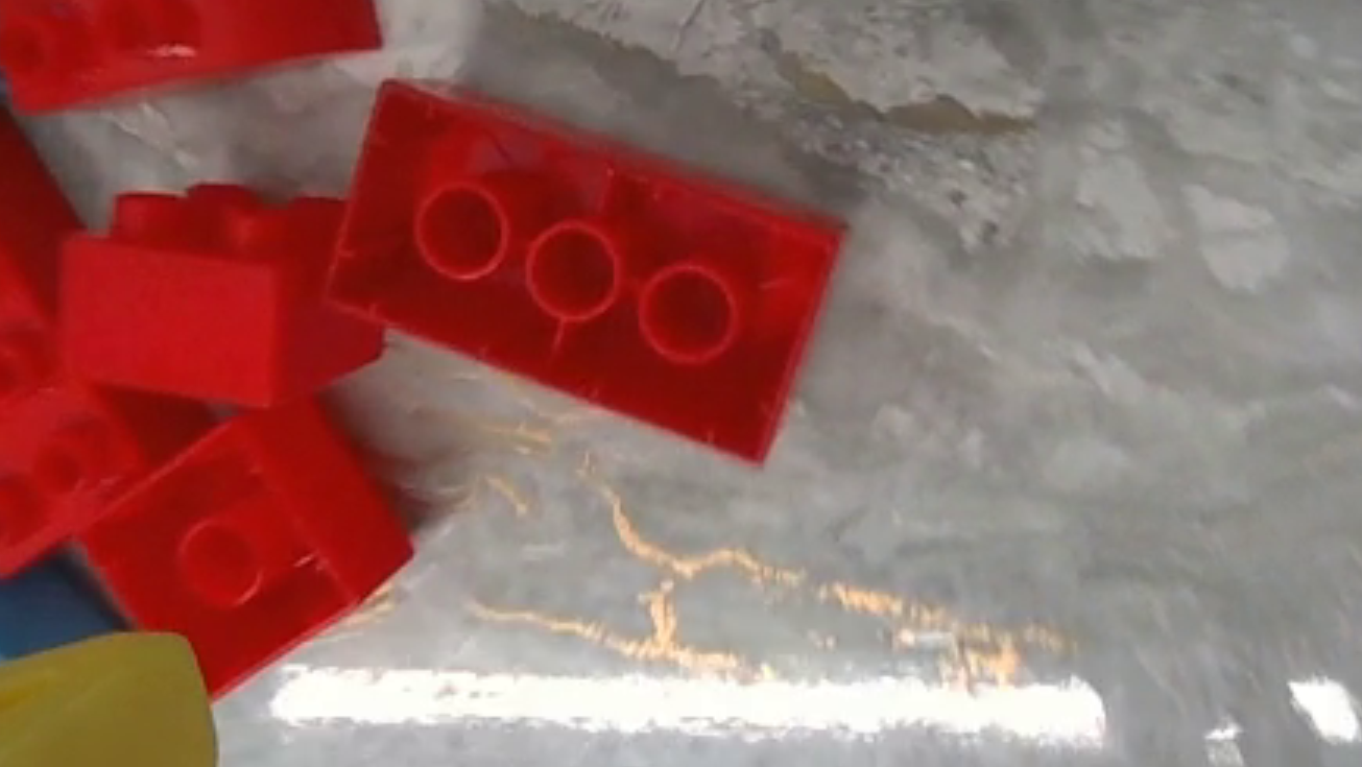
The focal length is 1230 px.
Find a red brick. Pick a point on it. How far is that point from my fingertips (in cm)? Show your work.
Where the fingertips would meet: pixel (807, 680), depth ≈ 9.3 cm
Red brick: pixel (587, 267), depth ≈ 16.4 cm
Ahead = object depth - fingertip depth = 16.4 - 9.3 = 7.1 cm
Right of the fingertips ≈ -2.9 cm
Down from the fingertips ≈ -2.9 cm
Distance = sqrt(ahead^2 + right^2 + down^2) = sqrt(7.1^2 + (-2.9)^2 + (-2.9)^2) = 8.2 cm
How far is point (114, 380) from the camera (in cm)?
16.0
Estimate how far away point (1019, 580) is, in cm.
17.9
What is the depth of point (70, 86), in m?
0.17
